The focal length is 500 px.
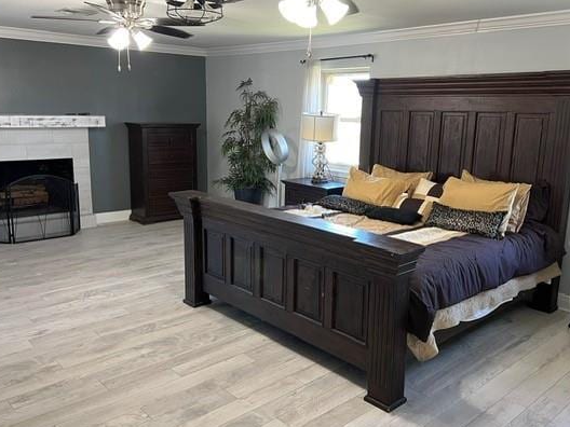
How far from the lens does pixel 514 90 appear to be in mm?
4056

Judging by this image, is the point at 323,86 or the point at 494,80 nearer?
the point at 494,80

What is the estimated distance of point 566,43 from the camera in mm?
3846

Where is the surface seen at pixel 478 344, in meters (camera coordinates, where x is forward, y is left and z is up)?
(3.46, -1.35, -0.91)

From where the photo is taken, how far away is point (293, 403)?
108 inches

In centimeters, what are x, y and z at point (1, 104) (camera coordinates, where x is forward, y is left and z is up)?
(584, 328, 127)

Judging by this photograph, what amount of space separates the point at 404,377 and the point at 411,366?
1.40 ft

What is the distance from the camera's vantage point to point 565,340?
3.52 metres

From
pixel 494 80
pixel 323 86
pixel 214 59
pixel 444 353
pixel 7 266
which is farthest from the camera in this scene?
pixel 214 59

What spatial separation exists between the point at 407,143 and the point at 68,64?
14.0ft

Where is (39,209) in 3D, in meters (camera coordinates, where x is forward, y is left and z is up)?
(6.10, 2.96, 0.05)

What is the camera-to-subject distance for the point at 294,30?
5232 mm

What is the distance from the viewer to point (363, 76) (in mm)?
5506

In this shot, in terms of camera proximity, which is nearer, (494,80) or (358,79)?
(494,80)

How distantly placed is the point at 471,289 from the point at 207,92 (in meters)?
5.50

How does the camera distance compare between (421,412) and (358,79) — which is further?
(358,79)

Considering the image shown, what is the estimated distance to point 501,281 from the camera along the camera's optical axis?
3.34m

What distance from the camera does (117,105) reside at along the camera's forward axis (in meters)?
6.68

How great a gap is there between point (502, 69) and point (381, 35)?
52.6 inches

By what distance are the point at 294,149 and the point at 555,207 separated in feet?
10.5

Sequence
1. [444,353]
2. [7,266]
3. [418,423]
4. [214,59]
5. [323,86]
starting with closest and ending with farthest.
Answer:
[418,423] < [444,353] < [7,266] < [323,86] < [214,59]

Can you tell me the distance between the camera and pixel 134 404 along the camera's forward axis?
272cm

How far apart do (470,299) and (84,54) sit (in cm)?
549
